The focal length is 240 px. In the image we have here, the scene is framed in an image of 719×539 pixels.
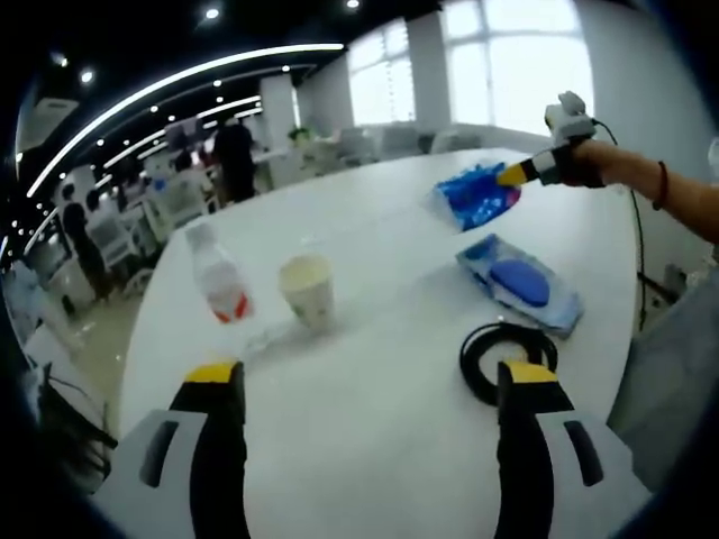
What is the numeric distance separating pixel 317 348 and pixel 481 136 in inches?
110.66

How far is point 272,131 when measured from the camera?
458.6 cm

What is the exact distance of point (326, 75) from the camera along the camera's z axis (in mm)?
4125

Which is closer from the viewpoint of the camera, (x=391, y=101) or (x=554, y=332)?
(x=554, y=332)

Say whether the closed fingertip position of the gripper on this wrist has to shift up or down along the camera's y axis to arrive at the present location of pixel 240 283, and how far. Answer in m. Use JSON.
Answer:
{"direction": "up", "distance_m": 0.029}

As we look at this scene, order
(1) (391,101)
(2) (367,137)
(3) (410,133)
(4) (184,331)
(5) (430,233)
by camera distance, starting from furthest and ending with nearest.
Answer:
(1) (391,101) → (2) (367,137) → (3) (410,133) → (5) (430,233) → (4) (184,331)

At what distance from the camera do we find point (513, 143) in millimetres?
1908

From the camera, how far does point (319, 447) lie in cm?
16.7

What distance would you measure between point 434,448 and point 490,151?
1.826 m

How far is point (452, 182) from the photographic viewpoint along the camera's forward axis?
0.950 ft

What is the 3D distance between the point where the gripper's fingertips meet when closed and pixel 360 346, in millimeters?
150

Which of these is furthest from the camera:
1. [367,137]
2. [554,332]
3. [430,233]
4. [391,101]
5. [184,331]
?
[391,101]

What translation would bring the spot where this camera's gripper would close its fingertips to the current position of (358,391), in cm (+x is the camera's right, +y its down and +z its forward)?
(-0.8, 7.9, 9.3)

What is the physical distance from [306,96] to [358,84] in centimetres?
229.1

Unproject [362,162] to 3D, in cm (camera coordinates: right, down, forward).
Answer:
(-8.1, -118.6, 261.8)

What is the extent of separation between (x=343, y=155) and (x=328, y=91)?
291.8cm

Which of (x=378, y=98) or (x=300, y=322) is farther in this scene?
(x=378, y=98)

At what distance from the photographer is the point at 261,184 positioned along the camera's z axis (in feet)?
9.191

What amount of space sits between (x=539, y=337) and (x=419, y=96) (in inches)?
134.20

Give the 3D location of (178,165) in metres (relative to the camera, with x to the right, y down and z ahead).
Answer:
(-1.999, -1.025, 1.736)

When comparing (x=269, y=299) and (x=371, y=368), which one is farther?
(x=269, y=299)

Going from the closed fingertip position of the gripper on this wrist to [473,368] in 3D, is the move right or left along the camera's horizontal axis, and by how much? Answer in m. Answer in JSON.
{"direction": "right", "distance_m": 0.109}

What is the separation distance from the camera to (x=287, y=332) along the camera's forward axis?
11.48 inches

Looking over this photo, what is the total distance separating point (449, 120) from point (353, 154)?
1306mm

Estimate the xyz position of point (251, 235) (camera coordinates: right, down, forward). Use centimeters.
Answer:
(-31.2, -7.5, 57.4)

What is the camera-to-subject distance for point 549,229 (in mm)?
446

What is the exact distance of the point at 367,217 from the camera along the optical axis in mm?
576
